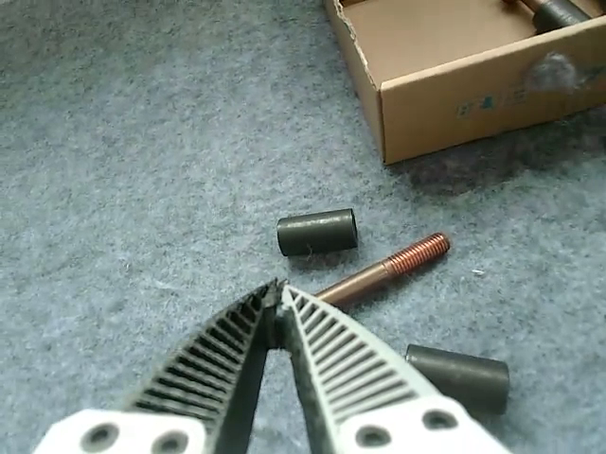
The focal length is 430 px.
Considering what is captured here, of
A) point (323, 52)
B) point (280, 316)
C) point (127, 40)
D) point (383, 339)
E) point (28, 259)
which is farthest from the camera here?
point (127, 40)

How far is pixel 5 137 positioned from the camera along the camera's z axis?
0.964 ft

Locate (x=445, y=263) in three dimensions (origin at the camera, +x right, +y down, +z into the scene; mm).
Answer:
(61, 16, 182)

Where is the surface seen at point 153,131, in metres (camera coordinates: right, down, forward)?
(-0.091, -0.058, 0.262)

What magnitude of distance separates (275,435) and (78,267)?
0.14m

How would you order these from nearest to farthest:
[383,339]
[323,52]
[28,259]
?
[383,339], [28,259], [323,52]

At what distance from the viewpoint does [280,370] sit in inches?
6.96

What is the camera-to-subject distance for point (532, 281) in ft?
0.56

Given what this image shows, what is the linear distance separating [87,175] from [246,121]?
0.333 ft

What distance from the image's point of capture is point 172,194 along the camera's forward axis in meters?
0.23

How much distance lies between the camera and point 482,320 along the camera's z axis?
0.17m

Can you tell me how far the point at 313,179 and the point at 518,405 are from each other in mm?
131

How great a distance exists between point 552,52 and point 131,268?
210mm

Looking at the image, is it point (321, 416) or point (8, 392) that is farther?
point (8, 392)

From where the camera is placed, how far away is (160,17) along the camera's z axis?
0.32 m

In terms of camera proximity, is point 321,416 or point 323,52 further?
point 323,52

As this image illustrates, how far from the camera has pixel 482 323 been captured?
16.8 cm

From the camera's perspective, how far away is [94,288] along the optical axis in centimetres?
21.8

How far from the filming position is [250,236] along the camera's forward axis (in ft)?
0.69

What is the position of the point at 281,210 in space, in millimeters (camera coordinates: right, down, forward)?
(-11, -8, 214)

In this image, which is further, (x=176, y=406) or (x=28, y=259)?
(x=28, y=259)

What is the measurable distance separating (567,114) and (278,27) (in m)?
0.18

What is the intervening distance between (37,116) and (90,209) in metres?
0.10
